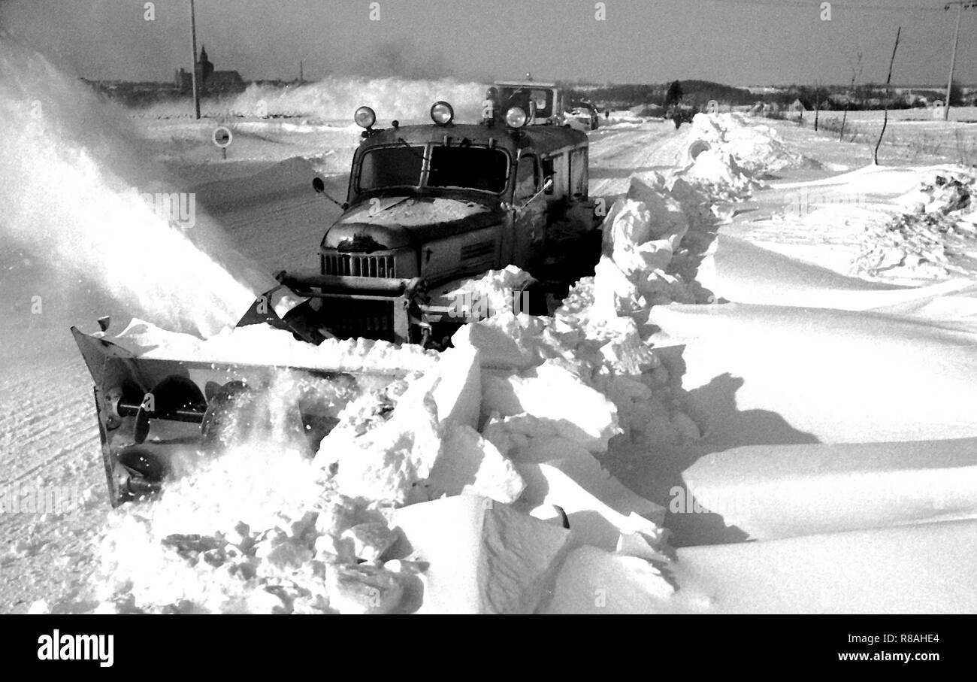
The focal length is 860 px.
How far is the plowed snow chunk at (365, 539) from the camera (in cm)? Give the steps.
Opposite edges: (341, 538), (397, 538)
Physical span ≈ 23.2 cm
Span in the image = 397 - 341 = 56 px
Distance from the camera = focal length × physical span / span in the image = 860 × 23.2 / 56 = 356.3 cm
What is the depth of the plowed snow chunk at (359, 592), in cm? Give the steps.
Opposite edges: (324, 587), (403, 590)
Physical span ≈ 29.2 cm
Span in the image = √((403 - 324)² + (590 - 587)²) = 79 px
Distance from the camera = focal length × physical span / span in the image = 860 × 29.2 / 79 = 317.9 cm
